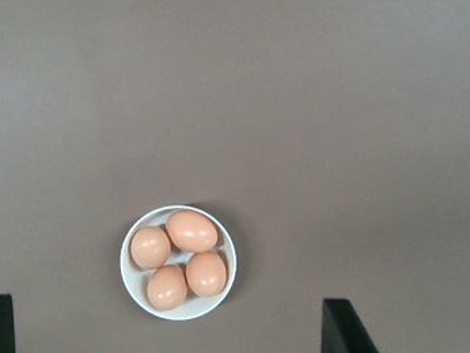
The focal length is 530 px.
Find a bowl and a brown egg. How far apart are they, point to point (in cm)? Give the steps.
Bowl: at (136, 279), depth: about 55.5 cm
Brown egg: at (205, 269), depth: about 54.0 cm
Difference across the image: about 7.5 cm
Depth difference = 55.5 - 54.0 = 1.5 cm
Total distance = sqrt(difference across the image^2 + depth difference^2) = sqrt(7.5^2 + 1.5^2) = 7.6 cm
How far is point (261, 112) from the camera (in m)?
0.58
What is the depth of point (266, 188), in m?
0.58
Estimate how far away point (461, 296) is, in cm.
58.4
